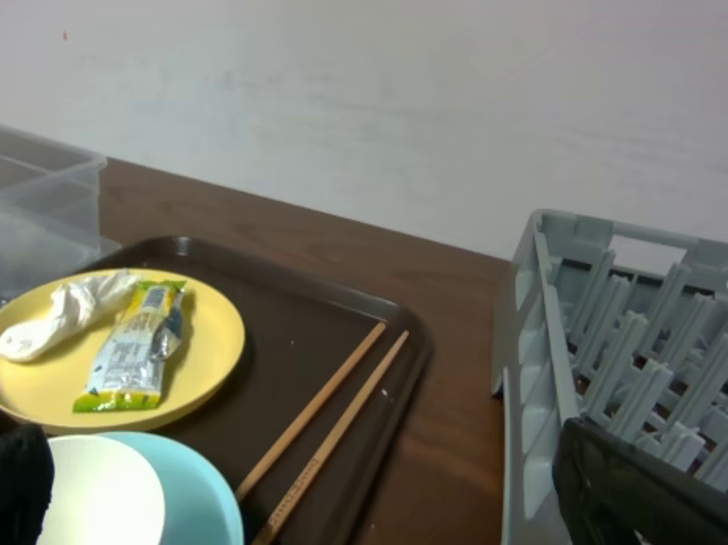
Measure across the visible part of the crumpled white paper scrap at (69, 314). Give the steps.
Physical size ≈ 3.7 cm
Endpoints: (53, 289), (80, 332)
Size in the image = √((80 - 53)² + (332 - 289)²) = 51 px
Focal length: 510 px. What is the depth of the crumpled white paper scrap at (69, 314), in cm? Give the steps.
Depth = focal length × physical size / size in the image = 510 × 3.7 / 51 = 37.0 cm
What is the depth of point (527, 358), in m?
0.311
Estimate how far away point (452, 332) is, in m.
0.447
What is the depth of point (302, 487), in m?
0.285
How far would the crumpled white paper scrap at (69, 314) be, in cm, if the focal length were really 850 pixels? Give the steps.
Depth = focal length × physical size / size in the image = 850 × 3.7 / 51 = 61.7 cm
